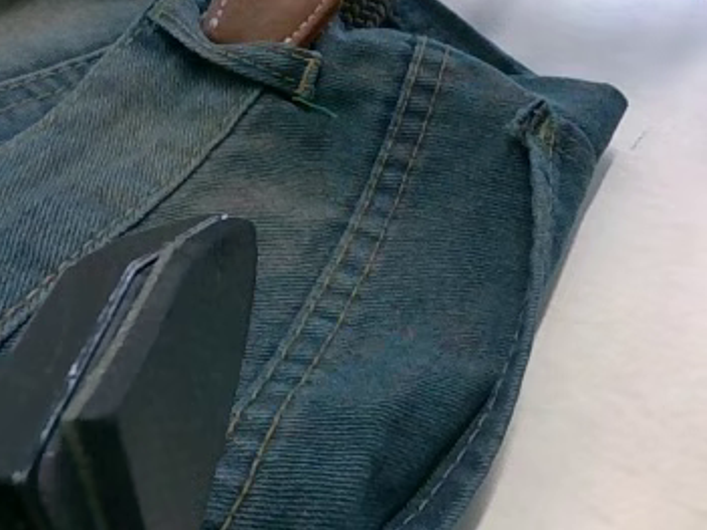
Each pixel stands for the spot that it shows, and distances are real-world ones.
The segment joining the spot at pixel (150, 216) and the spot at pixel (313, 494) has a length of 72 mm.
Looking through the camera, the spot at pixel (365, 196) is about 192 mm away.
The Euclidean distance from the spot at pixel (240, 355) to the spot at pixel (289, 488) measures 43 mm.
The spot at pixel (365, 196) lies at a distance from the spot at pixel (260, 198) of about 25 mm.
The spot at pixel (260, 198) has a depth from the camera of 186 mm.
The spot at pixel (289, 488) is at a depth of 132 mm.
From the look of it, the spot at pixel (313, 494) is 133 mm from the camera.
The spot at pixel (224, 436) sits 90 mm from the camera.
